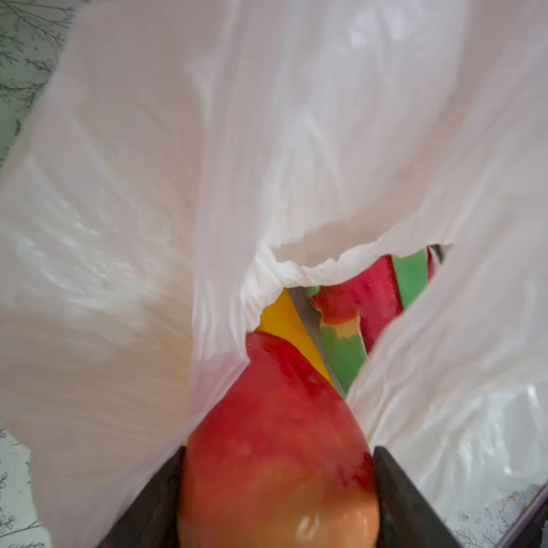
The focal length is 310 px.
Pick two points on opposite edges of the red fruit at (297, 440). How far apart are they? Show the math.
Real span ≈ 4.7 cm
Endpoints: (188, 440), (365, 440)
Apparent span = 365 - 188 = 177 px
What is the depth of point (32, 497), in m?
0.158
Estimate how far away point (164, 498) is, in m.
0.072
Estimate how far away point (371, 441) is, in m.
0.102
